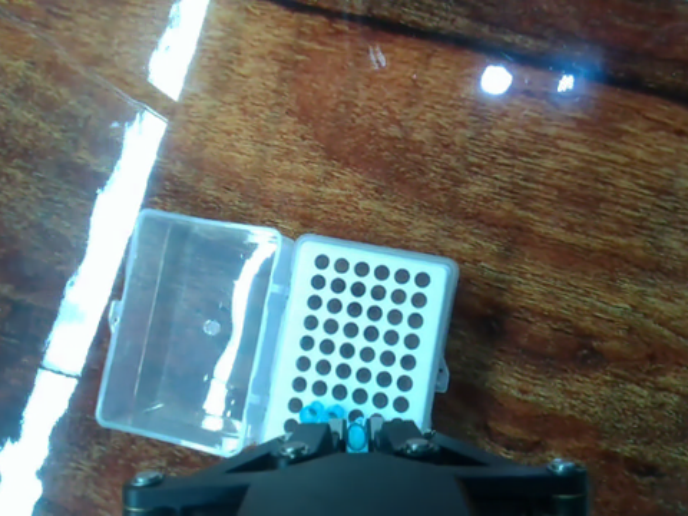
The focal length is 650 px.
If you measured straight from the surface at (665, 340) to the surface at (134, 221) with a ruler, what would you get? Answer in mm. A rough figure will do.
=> 323
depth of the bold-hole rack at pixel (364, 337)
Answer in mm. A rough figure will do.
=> 327
